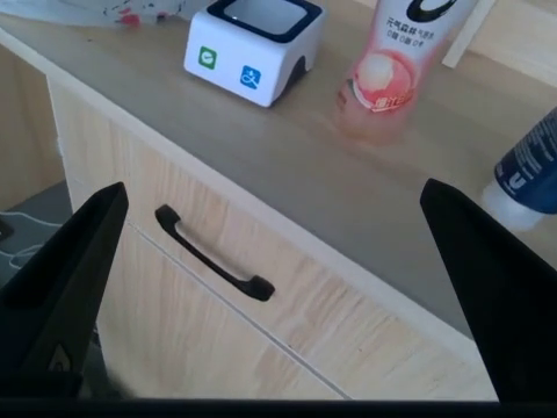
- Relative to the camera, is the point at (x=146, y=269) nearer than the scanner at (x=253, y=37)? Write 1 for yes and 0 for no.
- 0
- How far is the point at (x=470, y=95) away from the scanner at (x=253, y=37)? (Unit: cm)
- 28.1 cm
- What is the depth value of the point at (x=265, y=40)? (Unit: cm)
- 31.8 cm
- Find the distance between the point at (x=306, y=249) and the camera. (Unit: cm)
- 26.7 cm
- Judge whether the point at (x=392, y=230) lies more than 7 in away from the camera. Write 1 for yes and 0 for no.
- 1
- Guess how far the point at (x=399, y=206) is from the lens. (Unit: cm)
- 31.3 cm
